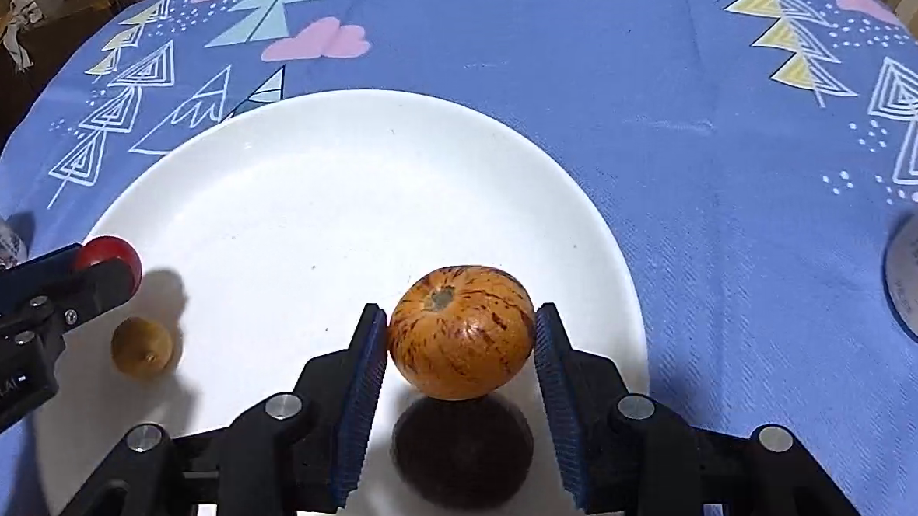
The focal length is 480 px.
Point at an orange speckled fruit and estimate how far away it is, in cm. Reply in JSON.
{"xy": [460, 333], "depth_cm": 11.0}
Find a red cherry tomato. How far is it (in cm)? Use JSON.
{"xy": [98, 249], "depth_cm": 15.9}
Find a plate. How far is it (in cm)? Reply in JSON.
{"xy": [301, 210], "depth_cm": 21.6}
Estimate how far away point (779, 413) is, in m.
0.141
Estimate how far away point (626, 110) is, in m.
0.246
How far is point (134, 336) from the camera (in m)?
0.162
